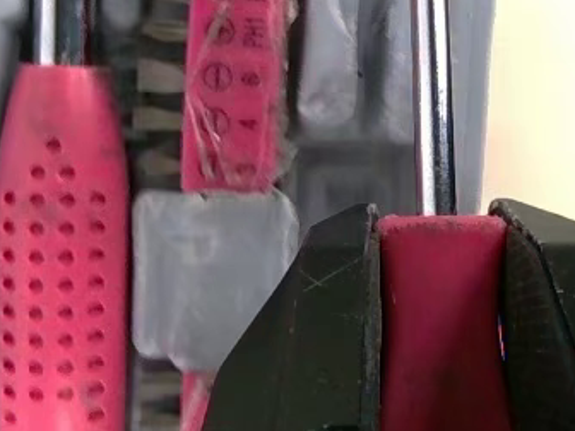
Query: How far into the scene is the point at [368, 59], counting from the camera?
a. 4 centimeters
b. 7 centimeters
c. 22 centimeters
d. 12 centimeters
Result: d.
Query: Measure how far the screwdriver at pixel [423, 21] and the point at [192, 324] are from each other.
a. 12 centimeters
b. 6 centimeters
Result: b.
Query: Determine whether the screwdriver at pixel [423, 21] is positioned at a distance of less than 5 centimeters from the camera.
a. No
b. Yes
Result: a.
Query: Give me the depth of the point at [192, 324].
a. 6 centimeters
b. 12 centimeters
Result: b.
Query: Camera-to-point at [127, 0] range?
a. 8 centimeters
b. 12 centimeters
Result: b.
Query: Compute the depth of the point at [190, 2] in camera coordinates.
a. 23 centimeters
b. 16 centimeters
c. 11 centimeters
Result: c.
Query: Quick one: depth of the point at [382, 23]?
a. 1 centimeter
b. 6 centimeters
c. 12 centimeters
d. 3 centimeters
Result: c.
